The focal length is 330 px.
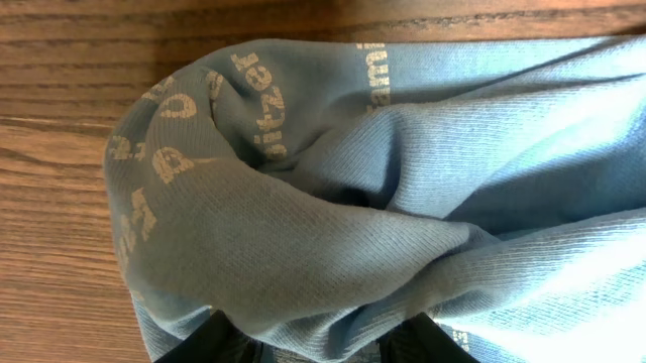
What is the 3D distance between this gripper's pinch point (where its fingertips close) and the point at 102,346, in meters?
0.136

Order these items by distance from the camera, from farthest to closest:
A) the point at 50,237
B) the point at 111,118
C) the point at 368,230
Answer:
the point at 50,237 → the point at 111,118 → the point at 368,230

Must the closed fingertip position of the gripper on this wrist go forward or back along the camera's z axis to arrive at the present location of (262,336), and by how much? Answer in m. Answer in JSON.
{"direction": "back", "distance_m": 0.022}

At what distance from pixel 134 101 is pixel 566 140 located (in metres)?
0.118

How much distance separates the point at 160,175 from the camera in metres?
0.074

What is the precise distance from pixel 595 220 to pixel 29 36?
0.152 m

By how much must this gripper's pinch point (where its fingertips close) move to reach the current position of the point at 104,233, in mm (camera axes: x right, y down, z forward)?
(-80, -15, 24)

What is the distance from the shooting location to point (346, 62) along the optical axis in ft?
0.266

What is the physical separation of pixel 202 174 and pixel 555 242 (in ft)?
0.284

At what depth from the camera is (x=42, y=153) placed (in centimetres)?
10.2

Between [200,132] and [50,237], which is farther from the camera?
[50,237]

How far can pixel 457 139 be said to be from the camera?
3.18 inches

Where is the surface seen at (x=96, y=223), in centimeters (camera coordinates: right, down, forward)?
(-8.2, 1.5, 11.7)

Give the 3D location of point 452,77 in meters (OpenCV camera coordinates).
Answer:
(0.032, -0.027, 0.082)

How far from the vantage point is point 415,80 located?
8.3 centimetres

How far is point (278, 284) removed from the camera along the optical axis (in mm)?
70

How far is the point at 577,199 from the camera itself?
92 millimetres

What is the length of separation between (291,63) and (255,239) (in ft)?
0.144

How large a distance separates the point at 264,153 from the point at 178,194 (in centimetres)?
2.6

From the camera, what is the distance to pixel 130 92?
9.0 centimetres

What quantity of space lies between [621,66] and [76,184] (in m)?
0.160

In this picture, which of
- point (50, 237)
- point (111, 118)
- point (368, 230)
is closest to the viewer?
point (368, 230)

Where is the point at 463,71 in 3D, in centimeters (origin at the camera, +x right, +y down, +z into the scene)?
(3.5, -2.8, 8.2)

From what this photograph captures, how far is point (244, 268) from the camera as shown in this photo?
0.233ft

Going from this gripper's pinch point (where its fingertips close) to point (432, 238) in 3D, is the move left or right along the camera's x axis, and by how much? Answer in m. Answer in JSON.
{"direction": "right", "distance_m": 0.027}

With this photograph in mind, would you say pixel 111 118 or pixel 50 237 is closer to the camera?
pixel 111 118
